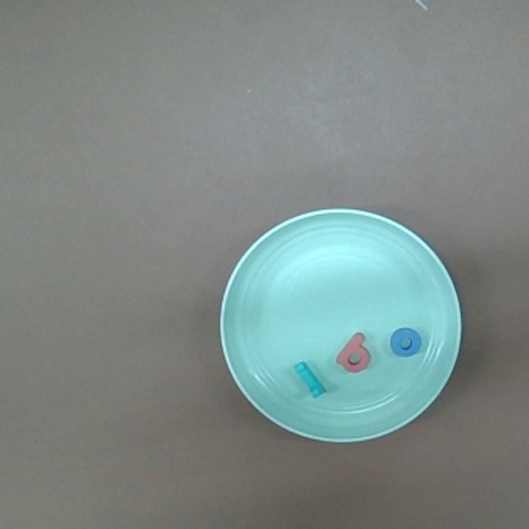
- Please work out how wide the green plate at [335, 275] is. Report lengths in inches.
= 7.8
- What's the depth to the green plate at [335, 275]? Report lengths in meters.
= 0.497
